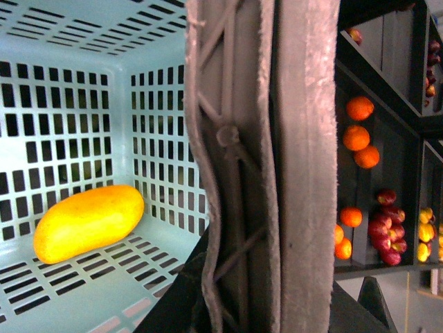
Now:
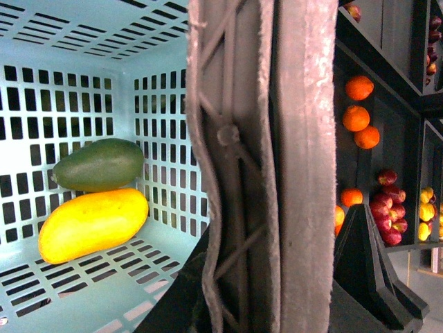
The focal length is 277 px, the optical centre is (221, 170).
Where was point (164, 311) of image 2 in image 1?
on the gripper
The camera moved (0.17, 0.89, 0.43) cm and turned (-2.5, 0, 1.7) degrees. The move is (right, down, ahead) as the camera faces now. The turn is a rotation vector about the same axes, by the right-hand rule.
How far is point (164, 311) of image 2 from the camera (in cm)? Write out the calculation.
Same point in image 1: it moves with the camera, so can't triangulate
Depth by eye ≈ 6.4 cm
